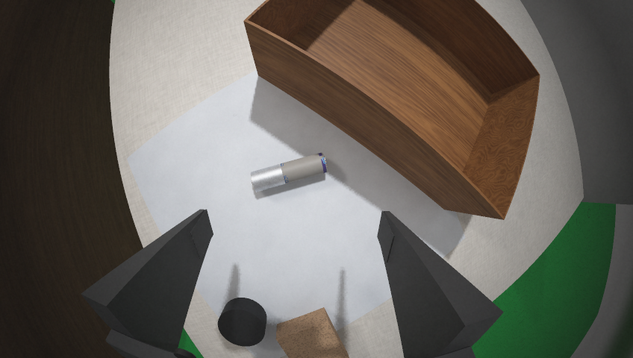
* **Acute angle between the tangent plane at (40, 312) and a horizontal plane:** 90 degrees
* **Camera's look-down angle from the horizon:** 83 degrees
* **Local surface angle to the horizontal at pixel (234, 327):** 0 degrees
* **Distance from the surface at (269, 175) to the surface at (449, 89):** 9in
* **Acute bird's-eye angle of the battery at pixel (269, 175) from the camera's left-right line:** 16 degrees
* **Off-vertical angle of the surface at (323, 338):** 90 degrees
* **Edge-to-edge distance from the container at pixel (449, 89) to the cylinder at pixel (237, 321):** 7in
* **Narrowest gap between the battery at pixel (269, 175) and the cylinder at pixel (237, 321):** 4in
